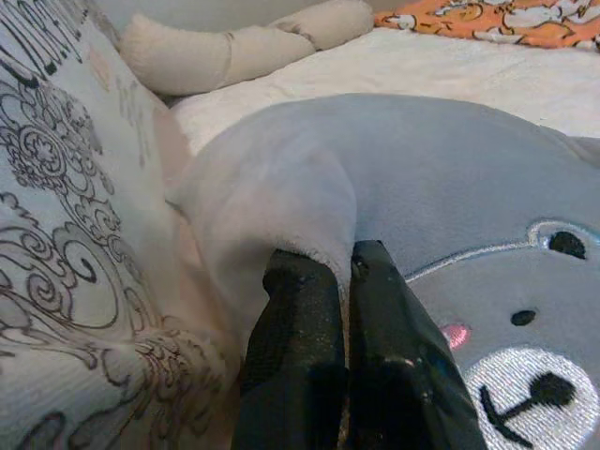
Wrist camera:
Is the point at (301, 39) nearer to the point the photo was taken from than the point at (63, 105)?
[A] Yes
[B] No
B

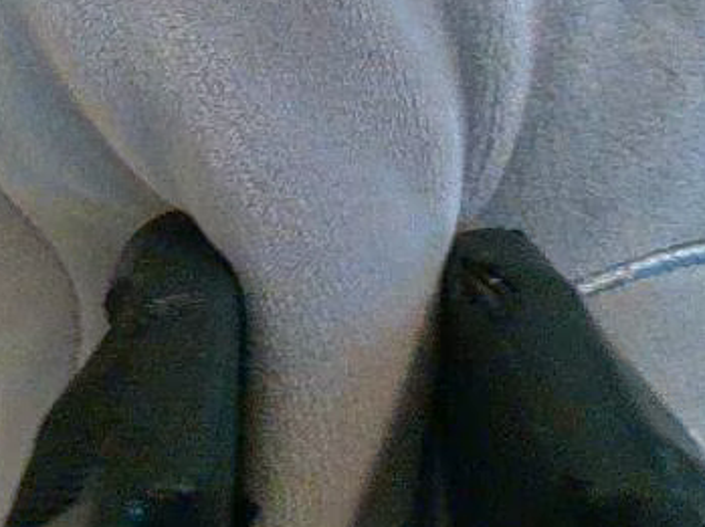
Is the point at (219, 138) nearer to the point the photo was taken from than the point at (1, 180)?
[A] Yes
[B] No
A

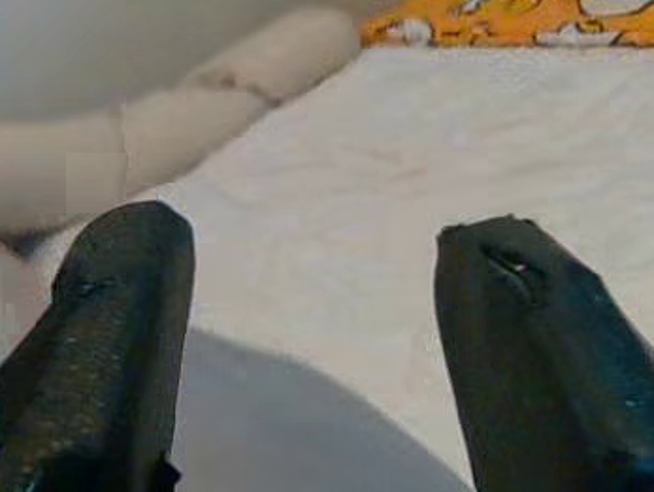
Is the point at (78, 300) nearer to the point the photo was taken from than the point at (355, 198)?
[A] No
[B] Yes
B

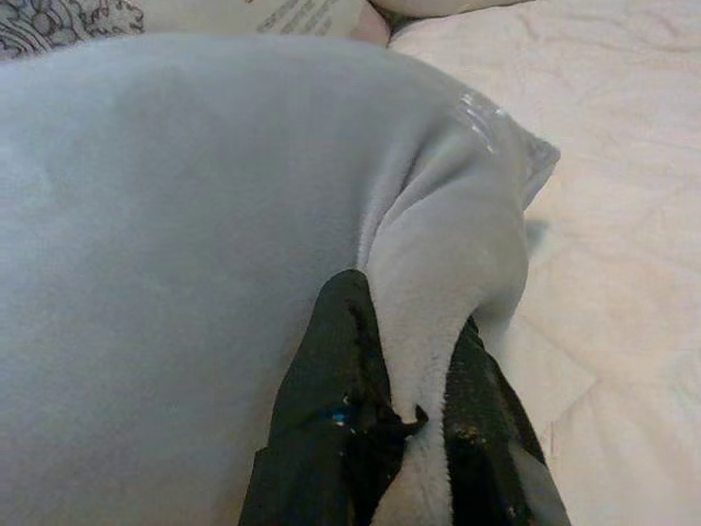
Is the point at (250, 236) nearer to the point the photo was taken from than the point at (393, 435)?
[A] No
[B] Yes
A

